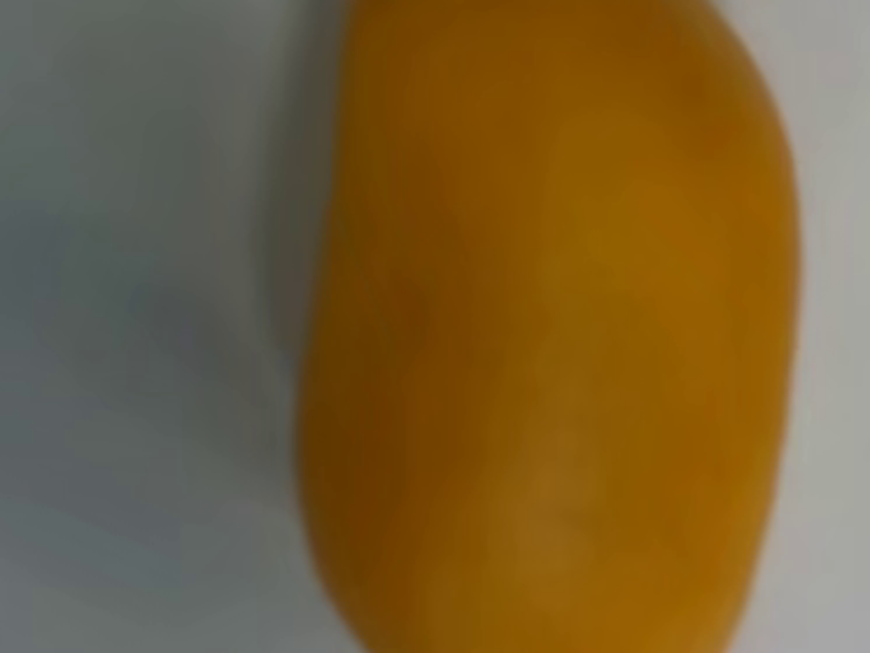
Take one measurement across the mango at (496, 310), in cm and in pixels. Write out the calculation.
True span ~ 6.0 cm
Endpoints: (318, 288), (791, 347)
Span in pixels = sqrt((791 - 318)**2 + (347 - 288)**2) = 477 px
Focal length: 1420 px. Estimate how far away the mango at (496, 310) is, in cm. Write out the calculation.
Distance from the camera = focal length * true span / span in pixels = 1420 * 6.0 / 477 = 17.9 cm
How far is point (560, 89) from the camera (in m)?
0.162
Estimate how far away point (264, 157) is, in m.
0.214
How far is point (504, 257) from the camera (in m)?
0.164
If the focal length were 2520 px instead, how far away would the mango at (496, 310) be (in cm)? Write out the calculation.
Distance from the camera = focal length * true span / span in pixels = 2520 * 6.0 / 477 = 31.7 cm
